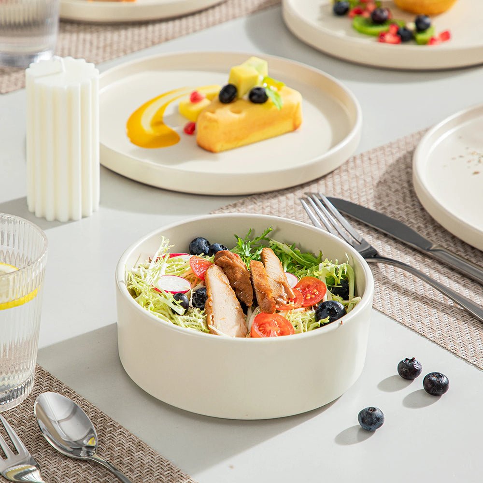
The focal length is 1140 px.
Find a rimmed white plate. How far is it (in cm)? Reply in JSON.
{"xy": [237, 164], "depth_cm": 93.3}
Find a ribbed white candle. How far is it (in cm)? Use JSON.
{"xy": [62, 139], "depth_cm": 83.0}
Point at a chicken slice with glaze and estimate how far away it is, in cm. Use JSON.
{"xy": [223, 305], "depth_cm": 68.3}
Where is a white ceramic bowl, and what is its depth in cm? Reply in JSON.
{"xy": [243, 359], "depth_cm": 64.6}
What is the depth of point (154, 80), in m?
1.08
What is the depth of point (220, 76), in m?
1.10
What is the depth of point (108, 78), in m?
1.05
